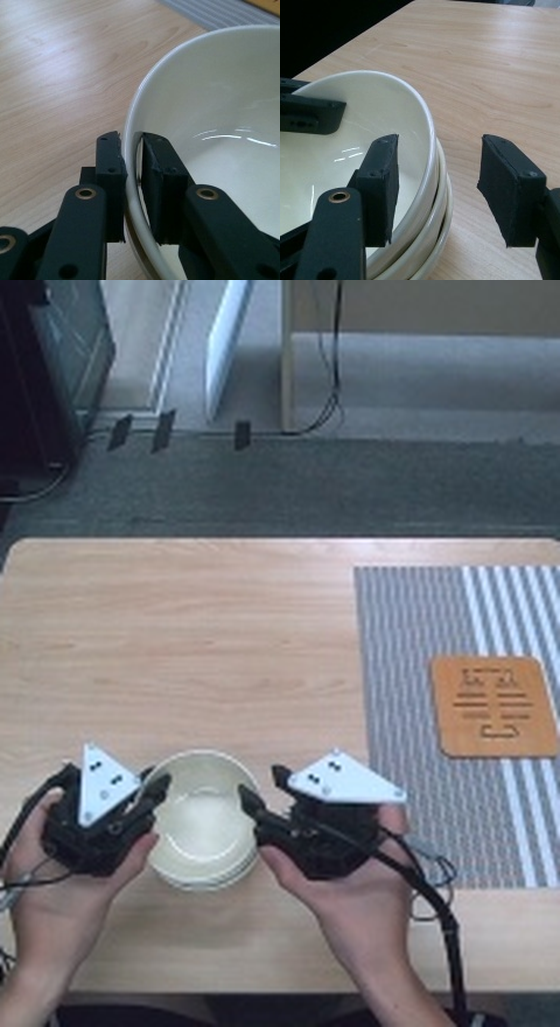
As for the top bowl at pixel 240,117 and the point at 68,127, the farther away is the point at 68,127.
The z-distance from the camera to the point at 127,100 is 25 centimeters.
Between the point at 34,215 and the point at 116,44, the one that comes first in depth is the point at 34,215.
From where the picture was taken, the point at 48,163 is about 21 centimeters away.
